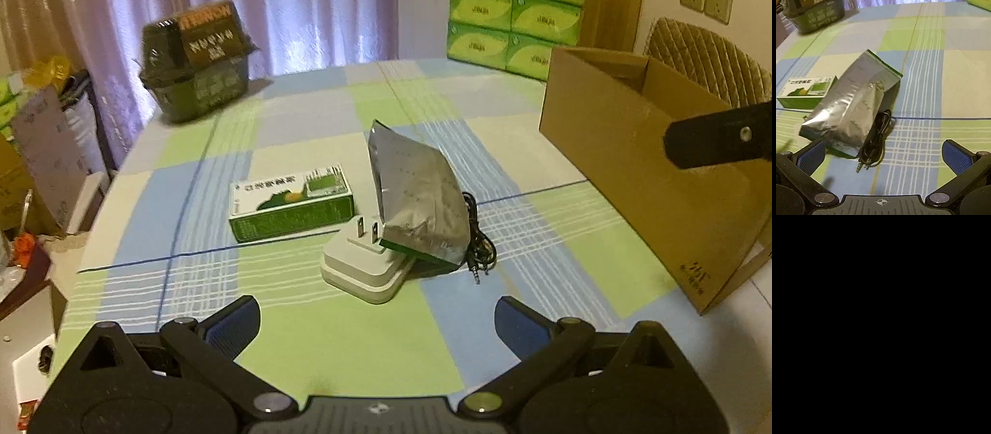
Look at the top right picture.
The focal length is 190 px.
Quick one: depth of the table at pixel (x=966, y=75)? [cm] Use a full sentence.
The table at pixel (x=966, y=75) appears at a camera distance of 31.8 cm.
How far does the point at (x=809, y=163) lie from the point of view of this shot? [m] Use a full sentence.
In camera coordinates, the point at (x=809, y=163) has a depth of 0.097 m.
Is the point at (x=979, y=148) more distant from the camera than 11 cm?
yep
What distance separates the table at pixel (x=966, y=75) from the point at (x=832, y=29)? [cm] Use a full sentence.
The vector from the table at pixel (x=966, y=75) to the point at (x=832, y=29) has a length of 41.5 cm.
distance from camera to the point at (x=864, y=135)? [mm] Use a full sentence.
The camera is separated from the point at (x=864, y=135) by 251 mm.
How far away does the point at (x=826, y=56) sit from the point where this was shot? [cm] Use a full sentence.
From where the picture was taken, the point at (x=826, y=56) is about 44.6 cm away.
